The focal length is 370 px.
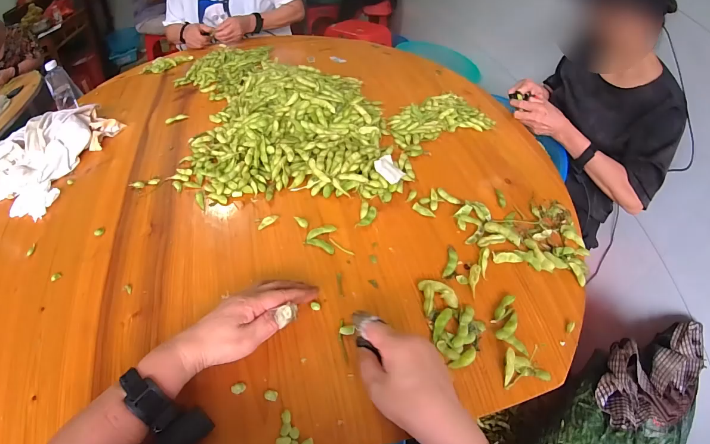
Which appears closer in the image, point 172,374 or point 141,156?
point 172,374

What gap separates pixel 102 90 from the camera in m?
0.846

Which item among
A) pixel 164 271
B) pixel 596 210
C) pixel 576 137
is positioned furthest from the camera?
pixel 596 210

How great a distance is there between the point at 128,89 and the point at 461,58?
1.519 meters

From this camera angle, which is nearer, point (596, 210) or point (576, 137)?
point (576, 137)

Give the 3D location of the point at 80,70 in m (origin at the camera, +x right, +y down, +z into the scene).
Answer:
(-2.096, -1.301, 2.126)

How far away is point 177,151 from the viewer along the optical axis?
2.026 feet

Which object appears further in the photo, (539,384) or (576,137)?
(576,137)

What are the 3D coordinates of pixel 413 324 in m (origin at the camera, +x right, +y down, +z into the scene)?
(0.071, 0.120, 0.423)

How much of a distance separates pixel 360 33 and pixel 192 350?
2.124 meters

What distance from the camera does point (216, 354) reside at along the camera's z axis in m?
0.313

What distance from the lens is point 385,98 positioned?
0.772 m

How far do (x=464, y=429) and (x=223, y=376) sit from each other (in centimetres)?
25.2

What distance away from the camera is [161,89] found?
2.615ft

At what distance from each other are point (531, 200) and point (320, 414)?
18.84 inches

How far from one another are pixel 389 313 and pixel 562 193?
16.95 inches

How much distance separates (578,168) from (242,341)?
819 mm

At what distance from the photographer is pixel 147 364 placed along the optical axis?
0.279 metres

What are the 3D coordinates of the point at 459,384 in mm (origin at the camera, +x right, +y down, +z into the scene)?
(120, 175, 367)

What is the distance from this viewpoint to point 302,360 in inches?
14.72

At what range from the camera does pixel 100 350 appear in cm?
35.0

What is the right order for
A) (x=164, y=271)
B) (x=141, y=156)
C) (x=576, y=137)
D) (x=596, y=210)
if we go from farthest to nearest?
1. (x=596, y=210)
2. (x=576, y=137)
3. (x=141, y=156)
4. (x=164, y=271)

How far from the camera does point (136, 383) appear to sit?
10.19 inches
